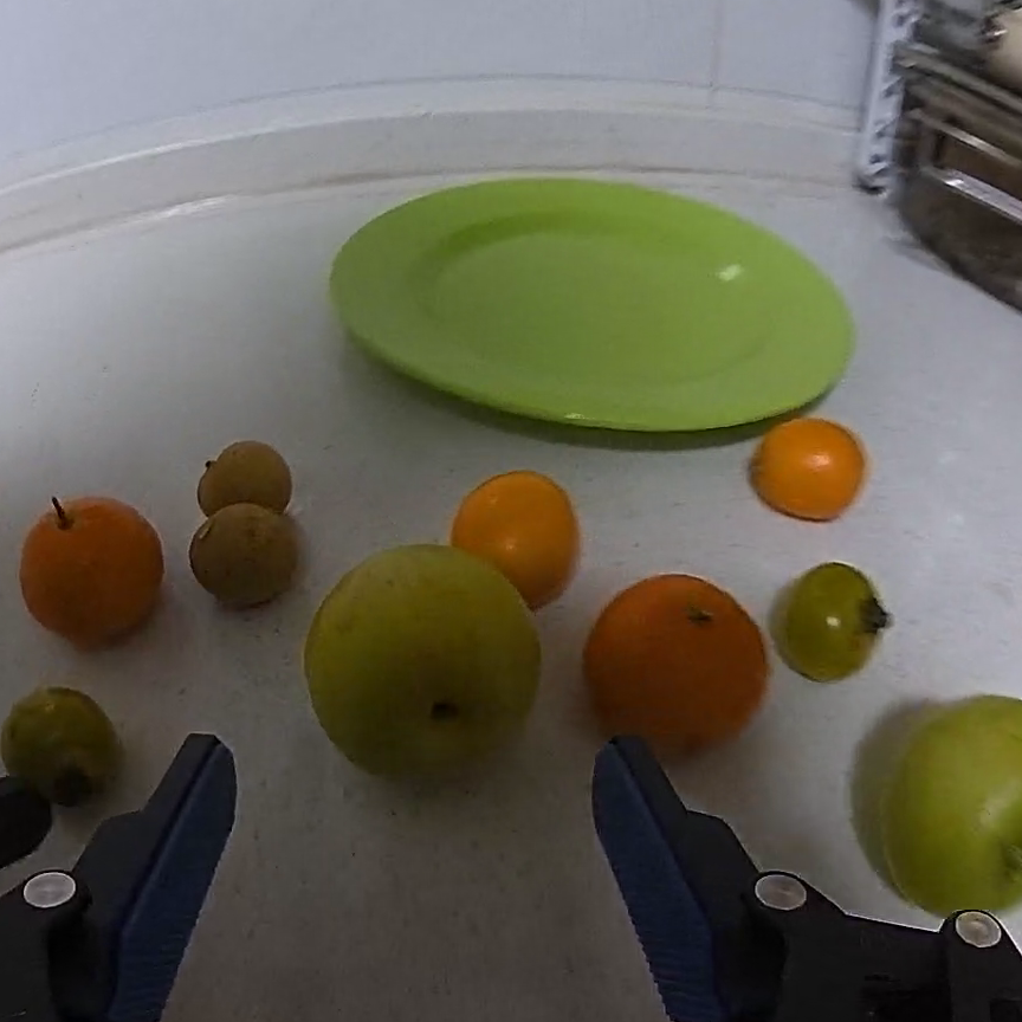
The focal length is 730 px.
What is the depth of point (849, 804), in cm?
14.5
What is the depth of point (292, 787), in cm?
16.2
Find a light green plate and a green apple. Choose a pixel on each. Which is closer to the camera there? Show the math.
Light green plate: pixel (551, 299), depth ≈ 29.3 cm
Green apple: pixel (419, 646), depth ≈ 13.6 cm
Compare the depths: 13.6 < 29.3
Closer: green apple
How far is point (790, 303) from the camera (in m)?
0.271
